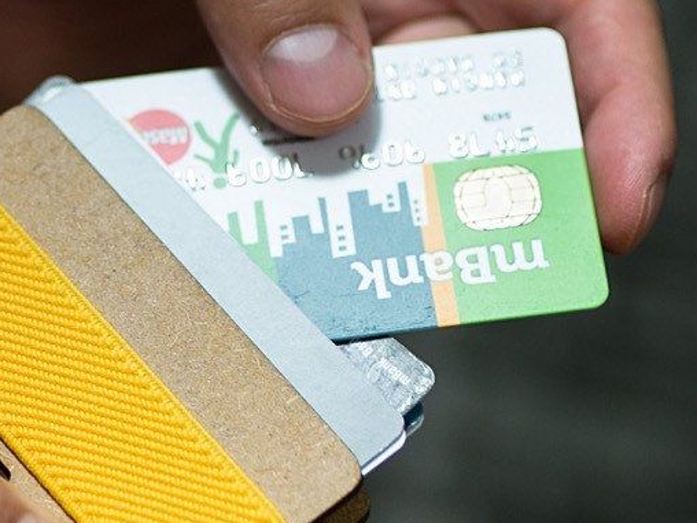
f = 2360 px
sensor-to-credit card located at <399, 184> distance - 414 millimeters
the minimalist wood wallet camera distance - 384 millimeters
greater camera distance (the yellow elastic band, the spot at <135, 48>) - The spot at <135, 48>
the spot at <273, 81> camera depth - 413 millimeters
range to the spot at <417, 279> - 405 millimeters
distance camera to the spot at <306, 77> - 411 millimeters
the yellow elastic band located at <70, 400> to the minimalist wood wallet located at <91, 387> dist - 4 millimeters
